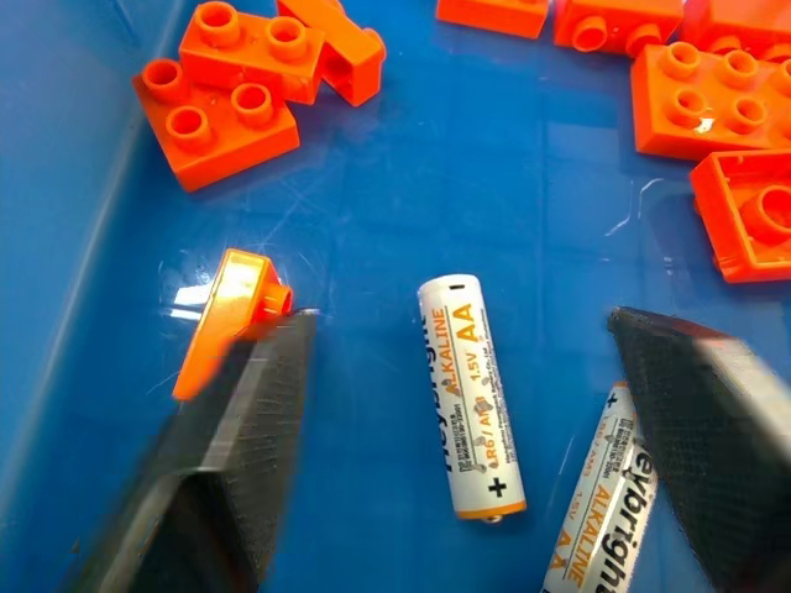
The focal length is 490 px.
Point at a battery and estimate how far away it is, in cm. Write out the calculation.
Position in the image: (470, 393)
Edges: (436, 405), (501, 392)
Size in pixels = √((501 − 436)² + (405 − 392)²) = 66 px
Physical size ≈ 1.4 cm
Depth = focal length × physical size / size in pixels = 490 × 1.4 / 66 = 10.4 cm
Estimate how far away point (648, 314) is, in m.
0.098
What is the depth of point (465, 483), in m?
0.099
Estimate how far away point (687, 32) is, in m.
0.144
